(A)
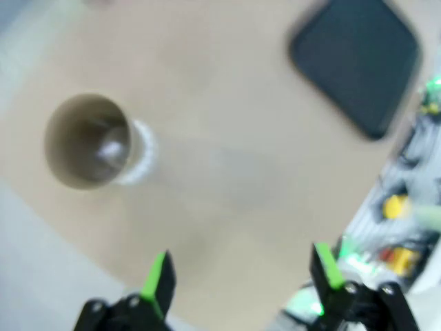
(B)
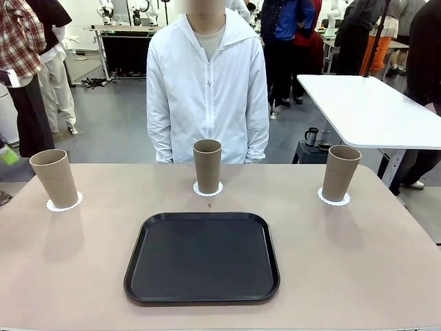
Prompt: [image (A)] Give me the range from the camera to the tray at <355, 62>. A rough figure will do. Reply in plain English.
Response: It's about 39 centimetres away.

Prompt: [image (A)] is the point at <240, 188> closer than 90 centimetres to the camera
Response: yep

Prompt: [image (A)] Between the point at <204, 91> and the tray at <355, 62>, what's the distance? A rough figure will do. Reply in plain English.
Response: I'd say 29 centimetres.

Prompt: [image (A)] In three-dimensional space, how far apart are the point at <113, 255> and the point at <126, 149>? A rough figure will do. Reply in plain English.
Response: Looks like 16 centimetres.

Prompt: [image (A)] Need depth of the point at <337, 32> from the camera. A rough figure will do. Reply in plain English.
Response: Approximately 38 centimetres.

